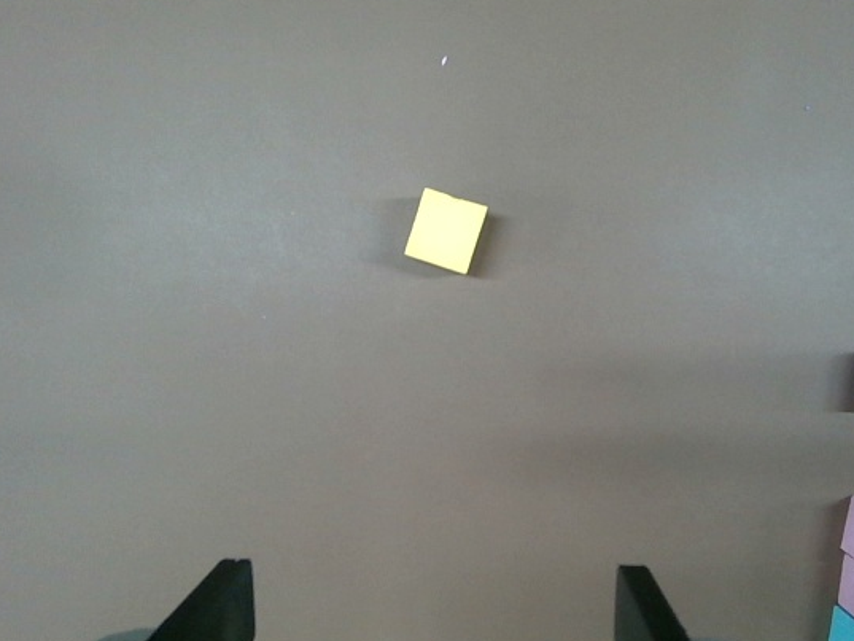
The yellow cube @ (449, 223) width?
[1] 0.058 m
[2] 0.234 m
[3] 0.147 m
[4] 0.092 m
1
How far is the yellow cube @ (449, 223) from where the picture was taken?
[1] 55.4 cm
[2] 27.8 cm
1
